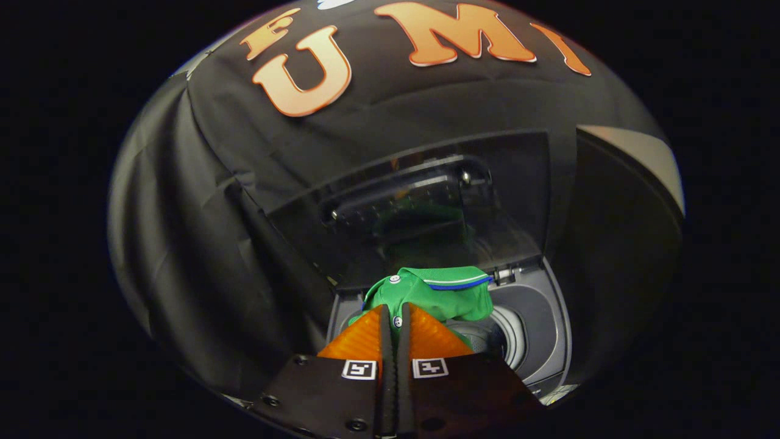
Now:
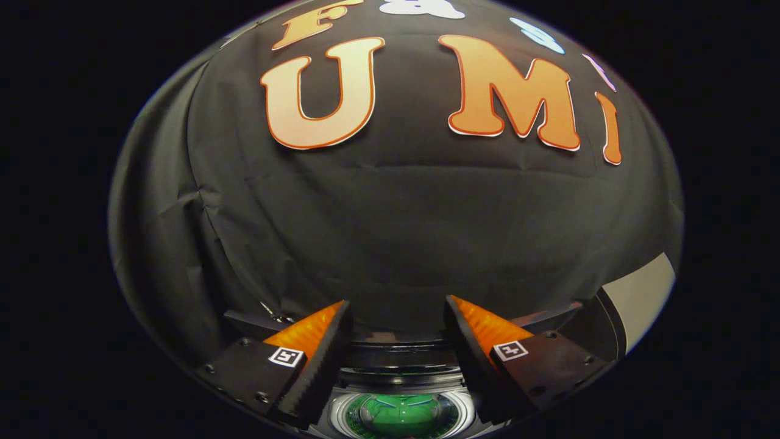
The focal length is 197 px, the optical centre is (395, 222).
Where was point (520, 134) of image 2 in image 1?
[474, 55]
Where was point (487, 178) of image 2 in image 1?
[461, 91]
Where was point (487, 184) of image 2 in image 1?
[464, 96]
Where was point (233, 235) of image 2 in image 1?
[273, 202]
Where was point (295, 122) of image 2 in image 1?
[296, 97]
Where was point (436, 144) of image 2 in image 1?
[409, 77]
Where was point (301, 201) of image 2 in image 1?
[323, 151]
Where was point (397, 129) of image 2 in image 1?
[375, 77]
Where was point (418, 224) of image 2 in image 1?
[422, 140]
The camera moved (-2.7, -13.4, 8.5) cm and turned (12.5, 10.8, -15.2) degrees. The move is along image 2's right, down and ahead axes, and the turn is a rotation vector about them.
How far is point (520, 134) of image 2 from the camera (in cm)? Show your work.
Match in image 1: (474, 55)
Lens distortion: too large to triangulate
Depth by eye ≈ 32.4 cm
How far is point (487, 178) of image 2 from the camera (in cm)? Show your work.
Match in image 1: (461, 91)
Lens distortion: too large to triangulate
Depth by eye ≈ 38.8 cm
